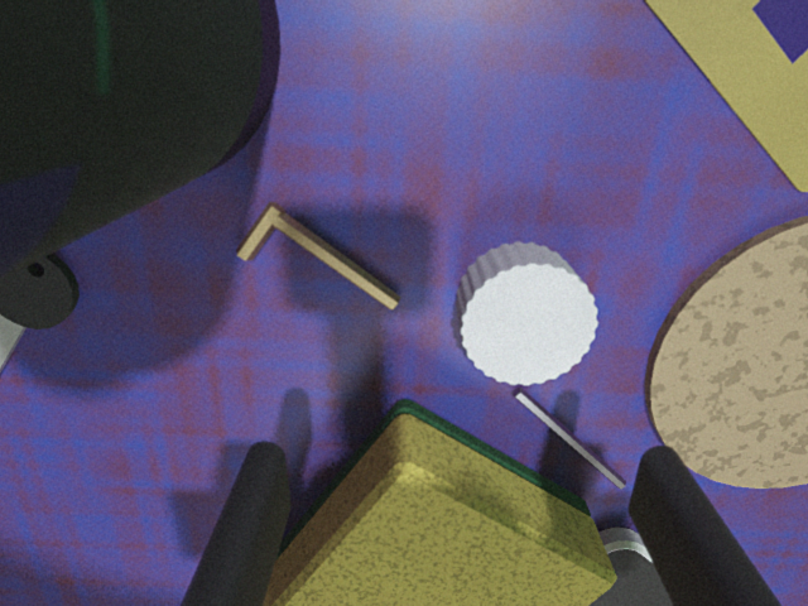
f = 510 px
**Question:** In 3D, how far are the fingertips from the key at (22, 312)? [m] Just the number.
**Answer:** 0.116

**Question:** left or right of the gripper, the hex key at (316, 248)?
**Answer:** left

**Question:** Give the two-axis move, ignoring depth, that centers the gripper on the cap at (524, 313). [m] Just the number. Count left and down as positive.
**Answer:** (-0.016, -0.022)

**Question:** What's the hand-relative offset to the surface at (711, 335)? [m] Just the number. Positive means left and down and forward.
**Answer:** (-0.068, -0.009, 0.042)

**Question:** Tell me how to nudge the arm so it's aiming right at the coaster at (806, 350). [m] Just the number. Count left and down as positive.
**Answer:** (-0.095, -0.005)

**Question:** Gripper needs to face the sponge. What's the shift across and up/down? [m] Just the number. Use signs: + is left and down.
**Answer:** (0.003, 0.031)

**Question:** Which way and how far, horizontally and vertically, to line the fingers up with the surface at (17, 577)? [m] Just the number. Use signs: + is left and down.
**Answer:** (0.143, 0.084)

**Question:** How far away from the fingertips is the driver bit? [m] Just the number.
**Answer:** 0.060

